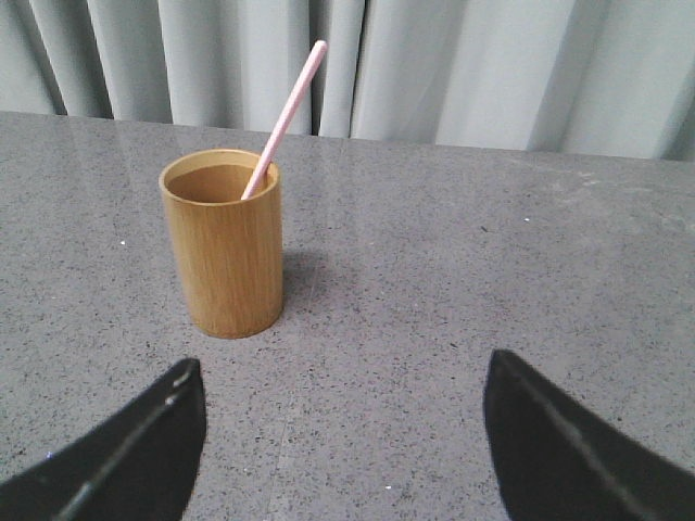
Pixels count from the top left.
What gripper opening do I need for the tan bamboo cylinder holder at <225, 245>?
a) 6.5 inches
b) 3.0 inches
b
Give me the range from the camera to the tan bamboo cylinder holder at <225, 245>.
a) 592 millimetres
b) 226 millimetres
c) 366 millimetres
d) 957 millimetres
c
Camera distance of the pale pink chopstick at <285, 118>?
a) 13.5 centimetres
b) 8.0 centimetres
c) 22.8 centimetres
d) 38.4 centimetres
d
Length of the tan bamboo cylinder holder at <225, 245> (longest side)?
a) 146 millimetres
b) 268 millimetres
a
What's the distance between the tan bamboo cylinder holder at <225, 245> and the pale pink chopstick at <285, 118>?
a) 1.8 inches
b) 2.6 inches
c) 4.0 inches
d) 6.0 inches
c
